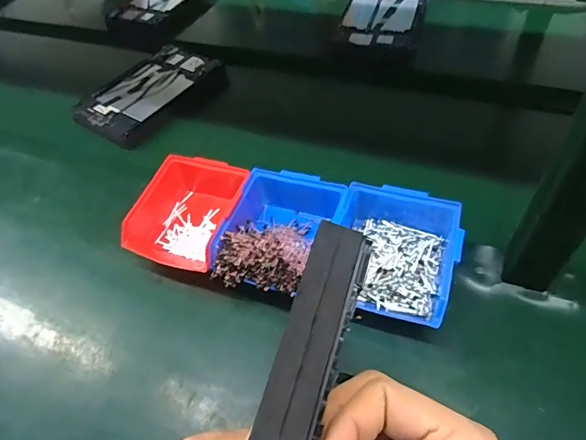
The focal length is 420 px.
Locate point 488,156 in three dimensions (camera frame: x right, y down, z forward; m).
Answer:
(0.327, -0.106, 0.720)

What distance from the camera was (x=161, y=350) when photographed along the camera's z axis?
453 mm

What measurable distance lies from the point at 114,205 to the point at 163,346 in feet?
0.721

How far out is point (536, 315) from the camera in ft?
1.442

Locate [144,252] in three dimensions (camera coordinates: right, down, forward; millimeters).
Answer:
(-181, 40, 511)

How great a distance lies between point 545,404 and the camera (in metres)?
0.387

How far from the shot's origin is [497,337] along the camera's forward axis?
43.3 centimetres

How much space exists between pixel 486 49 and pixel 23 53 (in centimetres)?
166.3

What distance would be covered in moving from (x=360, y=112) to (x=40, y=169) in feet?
1.871

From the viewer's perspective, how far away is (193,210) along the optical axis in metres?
0.565

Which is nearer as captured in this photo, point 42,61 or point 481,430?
point 481,430

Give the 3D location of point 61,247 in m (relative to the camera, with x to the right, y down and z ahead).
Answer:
(-0.309, 0.036, 0.557)

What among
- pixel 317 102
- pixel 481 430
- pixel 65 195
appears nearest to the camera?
pixel 481 430

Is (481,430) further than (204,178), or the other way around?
(204,178)

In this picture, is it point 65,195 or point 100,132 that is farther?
point 100,132

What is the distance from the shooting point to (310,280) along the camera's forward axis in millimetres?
188

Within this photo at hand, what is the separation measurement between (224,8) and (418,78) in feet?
2.287

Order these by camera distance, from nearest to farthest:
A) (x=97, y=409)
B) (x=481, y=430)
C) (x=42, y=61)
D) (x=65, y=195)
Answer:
(x=481, y=430) → (x=97, y=409) → (x=65, y=195) → (x=42, y=61)

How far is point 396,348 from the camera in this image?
0.434 m

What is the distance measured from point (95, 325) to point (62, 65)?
1.619 metres

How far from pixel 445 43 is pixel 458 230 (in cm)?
66.3

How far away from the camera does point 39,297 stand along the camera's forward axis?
508 mm

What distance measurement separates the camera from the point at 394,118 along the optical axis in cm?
80.7
